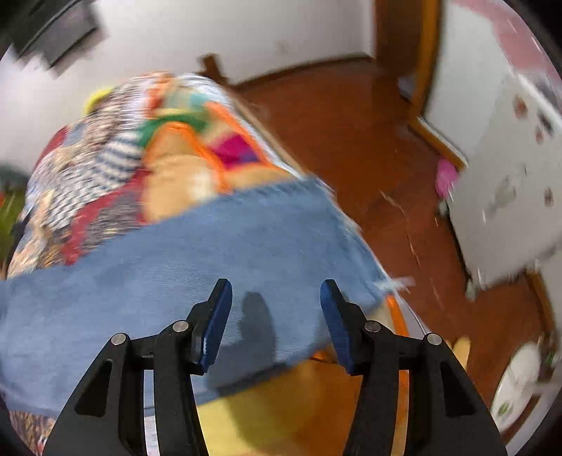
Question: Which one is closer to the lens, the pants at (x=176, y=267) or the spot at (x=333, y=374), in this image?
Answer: the spot at (x=333, y=374)

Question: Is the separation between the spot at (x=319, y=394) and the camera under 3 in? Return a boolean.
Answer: false

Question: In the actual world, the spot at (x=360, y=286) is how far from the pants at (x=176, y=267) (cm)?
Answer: 13.9 cm

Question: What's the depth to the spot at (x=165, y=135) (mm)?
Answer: 228 mm

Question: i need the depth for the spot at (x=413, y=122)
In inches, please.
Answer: 33.1 in

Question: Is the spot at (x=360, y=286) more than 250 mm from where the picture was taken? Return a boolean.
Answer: false

